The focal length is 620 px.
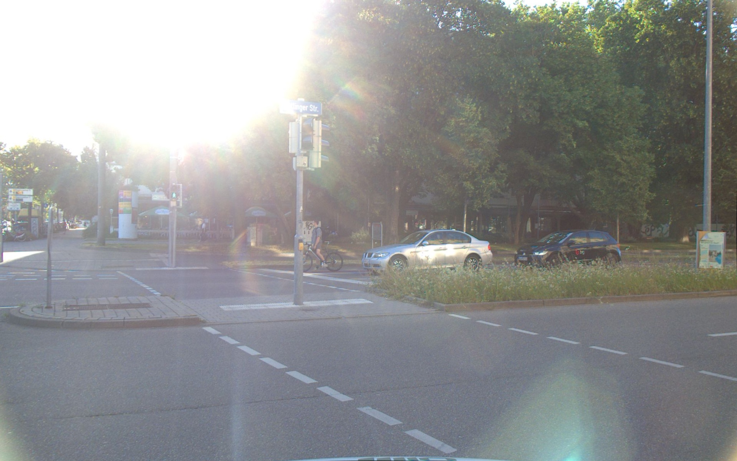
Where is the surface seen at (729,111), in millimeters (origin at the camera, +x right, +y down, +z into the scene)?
(22742, -7038, 39696)

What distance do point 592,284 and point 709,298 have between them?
102 inches

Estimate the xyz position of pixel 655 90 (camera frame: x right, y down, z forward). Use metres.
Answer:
(19.85, -9.21, 43.86)

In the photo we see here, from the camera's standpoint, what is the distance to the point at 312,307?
1058 cm

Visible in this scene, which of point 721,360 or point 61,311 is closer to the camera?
point 721,360

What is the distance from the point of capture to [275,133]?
1122 inches

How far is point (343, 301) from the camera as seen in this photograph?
11.2 meters

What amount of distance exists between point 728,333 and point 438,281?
15.2 feet

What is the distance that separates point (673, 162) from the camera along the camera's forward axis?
4327cm

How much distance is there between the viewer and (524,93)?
32.5m

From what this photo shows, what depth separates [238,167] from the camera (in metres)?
28.5

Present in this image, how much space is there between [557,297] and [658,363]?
4516mm

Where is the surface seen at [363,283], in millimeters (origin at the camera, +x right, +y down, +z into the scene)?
(-274, 1375, 15675)

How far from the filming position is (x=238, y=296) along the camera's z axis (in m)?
12.4

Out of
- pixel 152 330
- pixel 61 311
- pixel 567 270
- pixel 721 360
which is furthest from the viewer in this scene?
pixel 567 270

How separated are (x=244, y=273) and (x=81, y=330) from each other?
12500 millimetres

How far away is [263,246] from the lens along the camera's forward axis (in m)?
34.6

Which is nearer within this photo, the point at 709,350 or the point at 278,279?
the point at 709,350

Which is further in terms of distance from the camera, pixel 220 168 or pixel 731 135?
pixel 731 135

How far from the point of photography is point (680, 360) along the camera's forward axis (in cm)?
717

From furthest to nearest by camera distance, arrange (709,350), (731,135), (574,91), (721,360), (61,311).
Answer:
(731,135) > (574,91) > (61,311) > (709,350) > (721,360)

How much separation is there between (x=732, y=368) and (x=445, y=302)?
4800 mm

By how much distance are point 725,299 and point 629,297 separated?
2170 millimetres
